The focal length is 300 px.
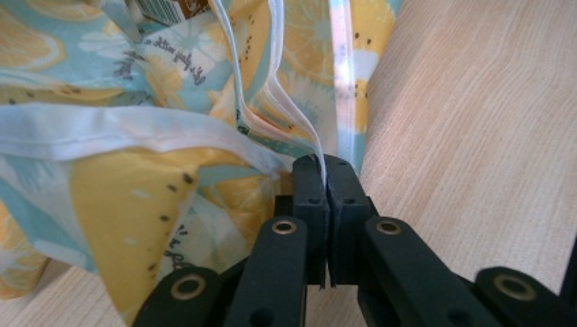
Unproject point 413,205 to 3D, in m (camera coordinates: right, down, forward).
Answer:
(0.057, 0.019, 0.136)

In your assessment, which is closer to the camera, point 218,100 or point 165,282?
point 165,282

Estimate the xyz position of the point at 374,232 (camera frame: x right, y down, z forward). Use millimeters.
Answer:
(21, 16, 70)

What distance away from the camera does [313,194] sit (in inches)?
3.31

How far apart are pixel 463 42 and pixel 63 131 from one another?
0.20 metres

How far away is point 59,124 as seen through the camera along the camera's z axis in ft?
0.20

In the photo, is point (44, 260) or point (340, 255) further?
point (44, 260)

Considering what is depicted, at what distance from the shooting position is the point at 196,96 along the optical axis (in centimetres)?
14.3

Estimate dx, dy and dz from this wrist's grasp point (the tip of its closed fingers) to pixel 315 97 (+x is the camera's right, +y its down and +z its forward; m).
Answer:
(0.001, -0.033, 0.001)

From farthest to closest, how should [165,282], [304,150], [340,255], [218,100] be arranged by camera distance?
[218,100], [304,150], [340,255], [165,282]

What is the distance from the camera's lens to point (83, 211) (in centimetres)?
6.3

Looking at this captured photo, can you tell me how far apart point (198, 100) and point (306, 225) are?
9.3 cm

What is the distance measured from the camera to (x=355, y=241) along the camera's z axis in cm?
8.0

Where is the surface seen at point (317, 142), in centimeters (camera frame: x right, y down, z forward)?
(1.0, -0.7, 10.1)

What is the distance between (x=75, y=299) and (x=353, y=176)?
12.3 cm

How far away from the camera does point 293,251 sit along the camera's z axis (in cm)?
6.5

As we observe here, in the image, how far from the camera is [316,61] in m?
0.13

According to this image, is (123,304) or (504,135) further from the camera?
(504,135)

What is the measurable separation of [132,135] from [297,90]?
0.222 ft

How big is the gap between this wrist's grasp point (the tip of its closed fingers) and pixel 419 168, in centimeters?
6.1

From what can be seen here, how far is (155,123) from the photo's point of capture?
70 mm

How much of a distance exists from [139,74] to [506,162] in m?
0.18

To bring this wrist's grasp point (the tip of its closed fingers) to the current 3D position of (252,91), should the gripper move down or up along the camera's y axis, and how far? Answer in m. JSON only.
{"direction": "up", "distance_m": 0.033}

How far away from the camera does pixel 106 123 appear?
0.06 meters

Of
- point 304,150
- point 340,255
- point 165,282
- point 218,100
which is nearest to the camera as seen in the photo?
point 165,282

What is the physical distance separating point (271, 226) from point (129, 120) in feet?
0.14

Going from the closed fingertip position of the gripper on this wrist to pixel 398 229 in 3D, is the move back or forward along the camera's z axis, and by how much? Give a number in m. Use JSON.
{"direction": "back", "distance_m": 0.042}
